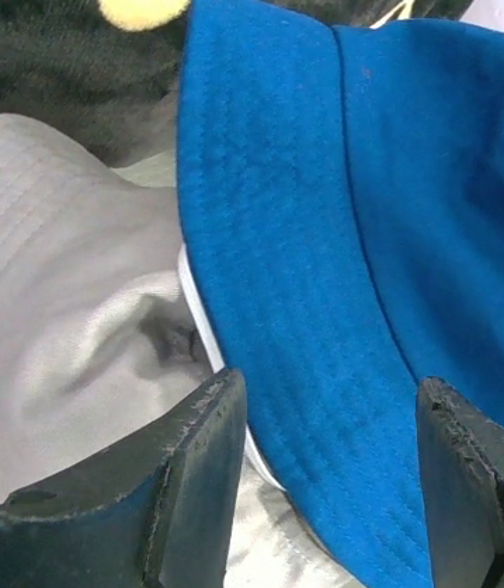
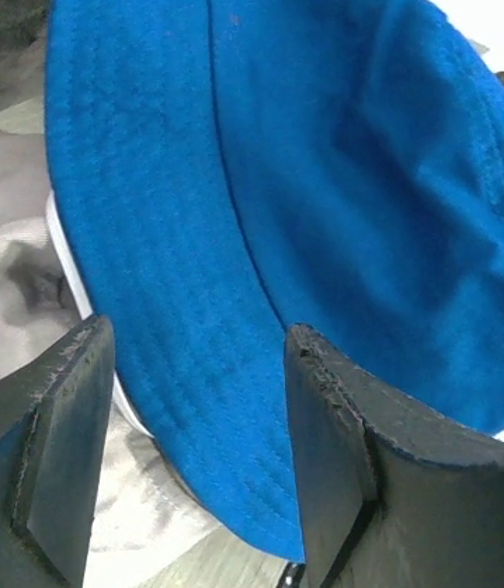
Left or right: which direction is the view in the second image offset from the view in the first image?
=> right
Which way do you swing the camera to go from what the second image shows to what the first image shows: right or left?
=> left
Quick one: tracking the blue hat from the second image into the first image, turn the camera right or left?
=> right
